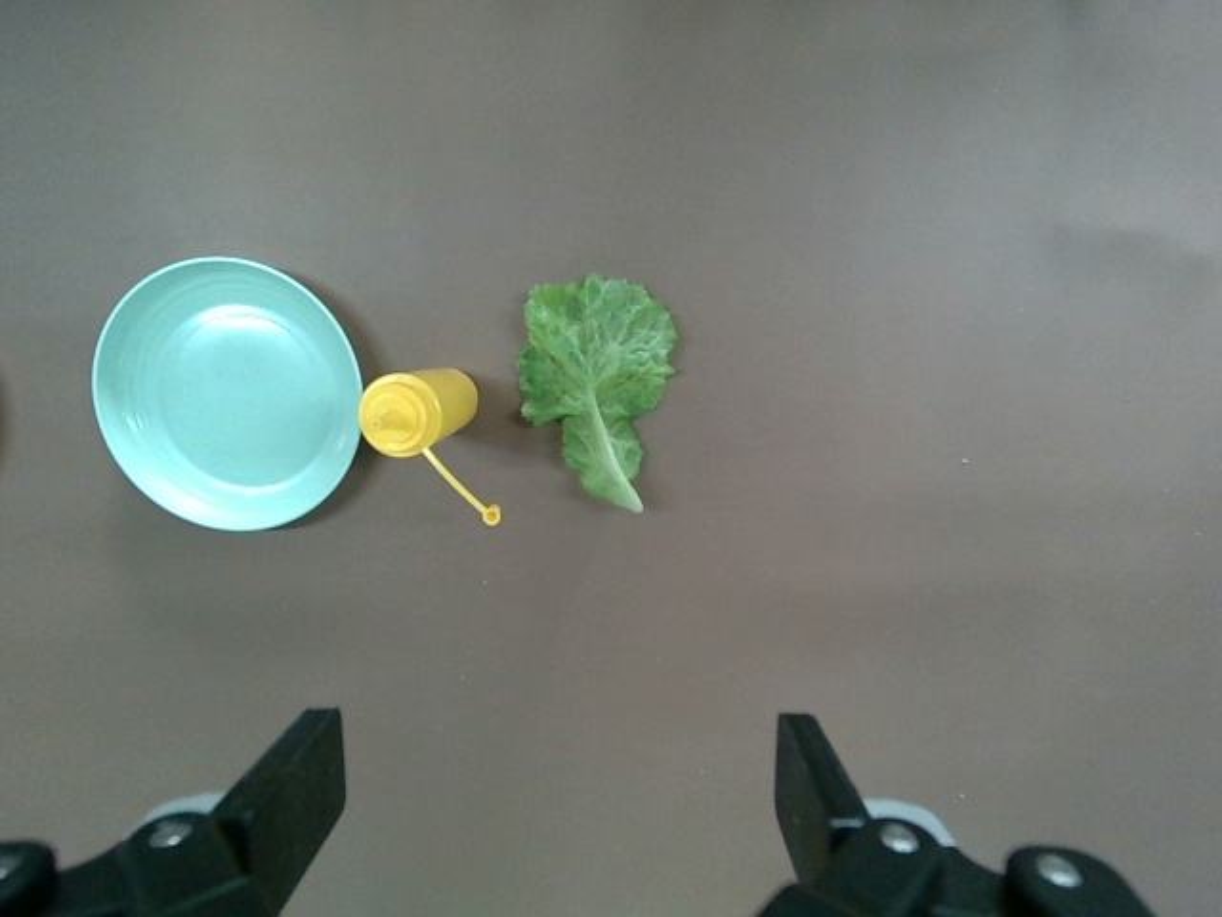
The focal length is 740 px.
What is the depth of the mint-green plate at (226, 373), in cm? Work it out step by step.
Real size ~ 19.6 cm
Edges: (227, 258), (227, 528)
Apparent size = 528 - 258 = 270 px
Distance = focal length * real size / apparent size = 740 * 19.6 / 270 = 53.7 cm
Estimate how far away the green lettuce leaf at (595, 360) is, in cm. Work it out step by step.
Real size ~ 14.2 cm
Edges: (578, 473), (608, 279)
Apparent size = sqrt((608 - 578)**2 + (473 - 279)**2) = 196 px
Distance = focal length * real size / apparent size = 740 * 14.2 / 196 = 53.6 cm
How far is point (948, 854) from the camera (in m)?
0.10
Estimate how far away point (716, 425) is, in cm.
55.6
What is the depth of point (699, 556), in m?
0.57
